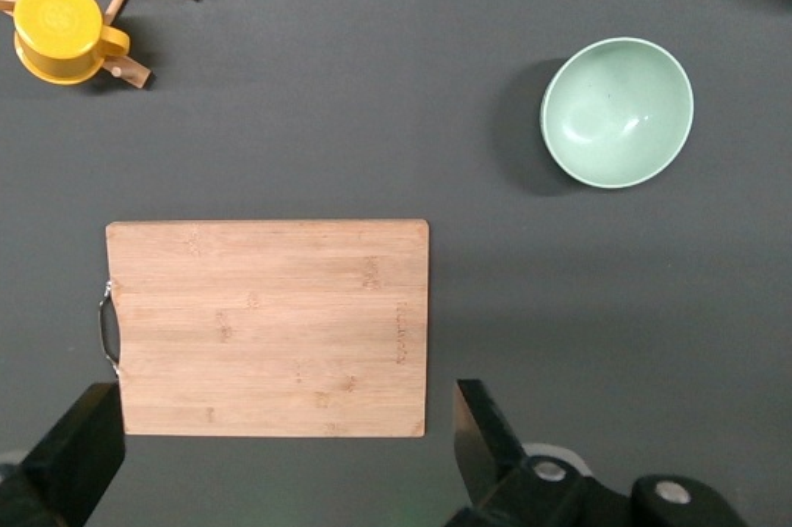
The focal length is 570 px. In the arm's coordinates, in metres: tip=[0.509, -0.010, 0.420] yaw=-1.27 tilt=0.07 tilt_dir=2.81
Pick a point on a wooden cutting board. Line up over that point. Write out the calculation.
Wooden cutting board: pixel (265, 328)
Spot straight below the gripper: (334, 201)
Error right in the picture ≈ -0.076 m
Error up in the picture ≈ -0.133 m
Picture right, in the arm's axes = (cos(yaw), sin(yaw)) = (cos(-1.27), sin(-1.27)) = (0.296, -0.955)
Picture up, in the arm's axes = (-sin(yaw), cos(yaw)) = (0.955, 0.296)
Move = error right × picture right + error up × picture up = -0.076 × (0.296, -0.955) + (-0.133) × (0.955, 0.296) = (-0.150, 0.033) m
New position = tip + move = (0.509, -0.010) + (-0.150, 0.033) = (0.359, 0.023) m
Distance to move = √((-0.150)² + 0.033²) = 0.154 m
Lined up before moving (within 0.02 m)? 0.154 ≥ 0.02, so no
